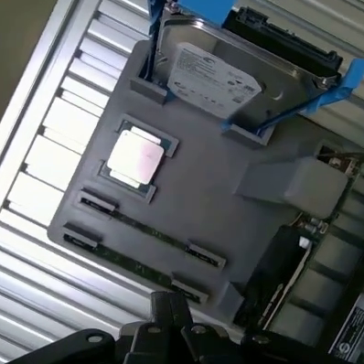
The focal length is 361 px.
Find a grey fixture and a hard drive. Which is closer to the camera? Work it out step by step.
Grey fixture: at (213, 194), depth ≈ 33.7 cm
Hard drive: at (213, 76), depth ≈ 23.8 cm
Compare the depths: 23.8 < 33.7
Closer: hard drive
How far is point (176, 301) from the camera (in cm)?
14.0
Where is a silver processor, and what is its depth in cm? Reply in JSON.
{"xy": [136, 158], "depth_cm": 32.1}
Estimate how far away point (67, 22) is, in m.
0.34
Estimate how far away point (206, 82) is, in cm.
25.5
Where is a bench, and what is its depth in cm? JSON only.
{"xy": [32, 241], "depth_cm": 35.0}
